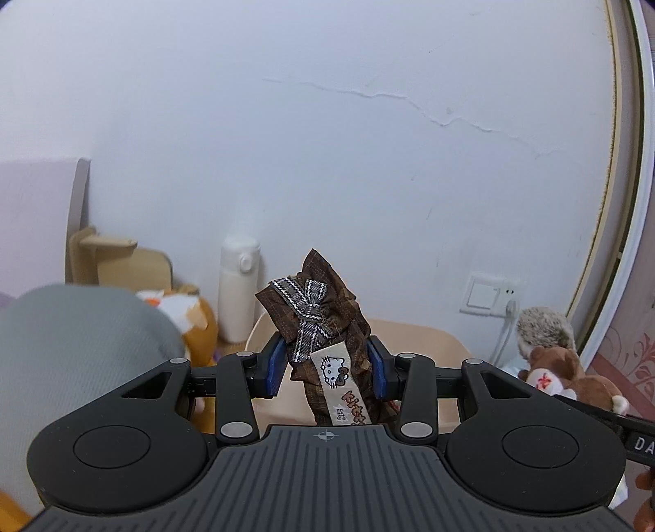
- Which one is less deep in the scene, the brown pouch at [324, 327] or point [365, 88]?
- the brown pouch at [324, 327]
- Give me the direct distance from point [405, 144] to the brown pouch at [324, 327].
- 443 millimetres
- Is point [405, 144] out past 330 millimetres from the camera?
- yes
